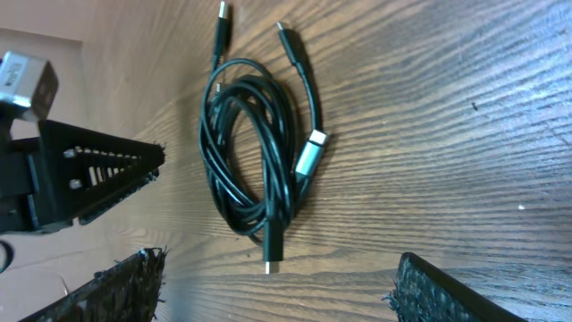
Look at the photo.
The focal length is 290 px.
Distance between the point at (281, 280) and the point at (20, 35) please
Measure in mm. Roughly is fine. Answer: 1021 mm
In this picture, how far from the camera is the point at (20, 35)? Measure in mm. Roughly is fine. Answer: 794 mm
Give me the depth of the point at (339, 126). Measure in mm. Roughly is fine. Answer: 165 mm
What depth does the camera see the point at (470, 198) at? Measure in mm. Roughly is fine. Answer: 118 mm
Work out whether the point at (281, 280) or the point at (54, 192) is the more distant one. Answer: The point at (281, 280)
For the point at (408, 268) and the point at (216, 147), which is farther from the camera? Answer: The point at (216, 147)
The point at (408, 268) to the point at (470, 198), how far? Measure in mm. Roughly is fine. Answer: 49 mm
